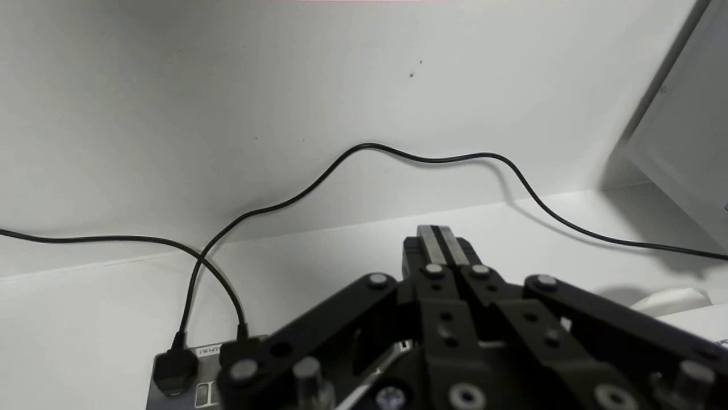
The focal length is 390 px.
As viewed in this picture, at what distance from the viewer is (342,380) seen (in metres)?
0.10

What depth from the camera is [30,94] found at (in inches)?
15.87

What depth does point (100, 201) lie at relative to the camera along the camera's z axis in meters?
0.51

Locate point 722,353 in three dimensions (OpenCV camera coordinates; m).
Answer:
(0.084, 0.034, 0.090)

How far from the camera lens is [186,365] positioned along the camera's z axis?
47.0cm

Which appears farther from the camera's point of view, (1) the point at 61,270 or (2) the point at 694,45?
(1) the point at 61,270

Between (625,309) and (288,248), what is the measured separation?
0.54m

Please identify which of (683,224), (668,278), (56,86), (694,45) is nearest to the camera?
(56,86)

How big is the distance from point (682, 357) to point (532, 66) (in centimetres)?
47.5

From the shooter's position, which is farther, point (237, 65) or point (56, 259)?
point (56, 259)

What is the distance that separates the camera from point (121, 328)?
0.53 meters

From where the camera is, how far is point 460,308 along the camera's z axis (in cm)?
9.9

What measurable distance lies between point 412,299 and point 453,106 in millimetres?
437

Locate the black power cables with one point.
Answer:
(318, 181)

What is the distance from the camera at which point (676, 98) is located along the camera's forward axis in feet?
1.67

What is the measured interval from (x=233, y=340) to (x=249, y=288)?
85 millimetres

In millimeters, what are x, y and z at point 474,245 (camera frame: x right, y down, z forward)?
(184, 65, 613)

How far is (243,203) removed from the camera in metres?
0.56
